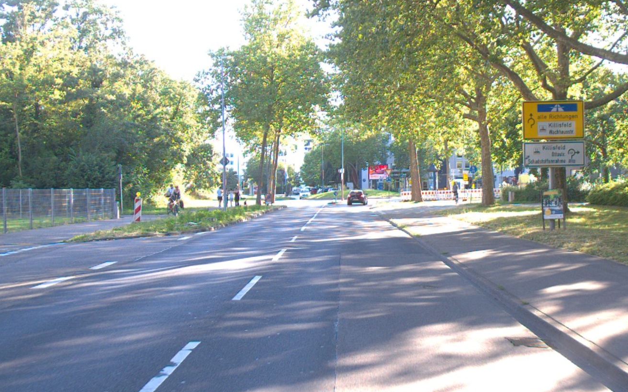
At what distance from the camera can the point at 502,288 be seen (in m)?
11.4

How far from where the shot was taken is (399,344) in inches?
305

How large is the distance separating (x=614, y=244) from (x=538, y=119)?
684 centimetres

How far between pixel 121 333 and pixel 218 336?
1131 millimetres

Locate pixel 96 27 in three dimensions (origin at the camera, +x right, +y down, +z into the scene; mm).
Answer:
(-18579, -13784, 67628)

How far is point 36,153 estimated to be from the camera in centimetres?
5505

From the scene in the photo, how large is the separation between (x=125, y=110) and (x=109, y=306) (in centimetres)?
4982

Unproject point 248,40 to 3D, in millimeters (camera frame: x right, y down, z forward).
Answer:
(-5308, -12056, 63201)

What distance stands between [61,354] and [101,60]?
61.1 metres

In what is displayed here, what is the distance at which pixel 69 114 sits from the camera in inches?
2245

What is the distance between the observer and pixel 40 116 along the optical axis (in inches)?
2285

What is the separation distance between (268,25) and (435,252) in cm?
4880

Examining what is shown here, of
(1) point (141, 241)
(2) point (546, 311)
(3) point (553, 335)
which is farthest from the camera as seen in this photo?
(1) point (141, 241)

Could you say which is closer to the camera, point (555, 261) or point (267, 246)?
point (555, 261)

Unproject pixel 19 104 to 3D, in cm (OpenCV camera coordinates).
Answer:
(-2066, -611, 5588)

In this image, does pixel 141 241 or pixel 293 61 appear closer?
pixel 141 241

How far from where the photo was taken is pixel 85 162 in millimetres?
52910

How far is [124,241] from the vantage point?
80.2 ft

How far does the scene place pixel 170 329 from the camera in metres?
8.34

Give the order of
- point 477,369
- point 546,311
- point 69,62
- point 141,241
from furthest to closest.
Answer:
point 69,62, point 141,241, point 546,311, point 477,369

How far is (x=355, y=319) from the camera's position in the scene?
355 inches

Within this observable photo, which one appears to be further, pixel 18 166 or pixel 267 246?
pixel 18 166

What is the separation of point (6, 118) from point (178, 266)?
49.0 m
